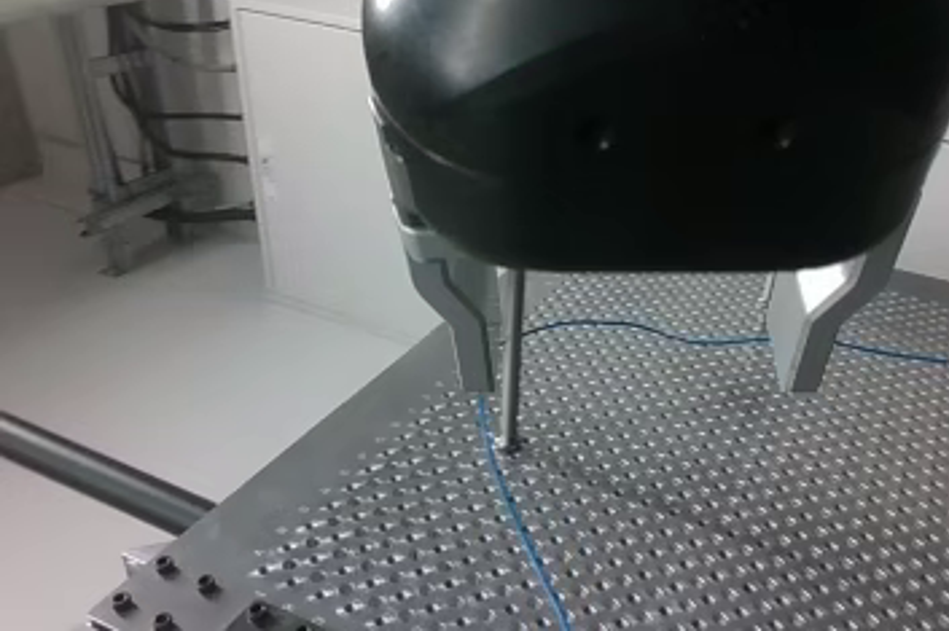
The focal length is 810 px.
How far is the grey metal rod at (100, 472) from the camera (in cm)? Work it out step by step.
Real size ≈ 2.8 cm
Opposite edges: (91, 495), (108, 456)
Size in pixels = √((108 − 91)² + (495 − 456)²) = 43 px
Distance from the camera = focal length × real size ÷ size in pixels = 810 × 2.8 ÷ 43 = 52.7 cm
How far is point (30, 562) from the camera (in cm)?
134.4
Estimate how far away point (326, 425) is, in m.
0.591
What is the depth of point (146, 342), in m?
1.845
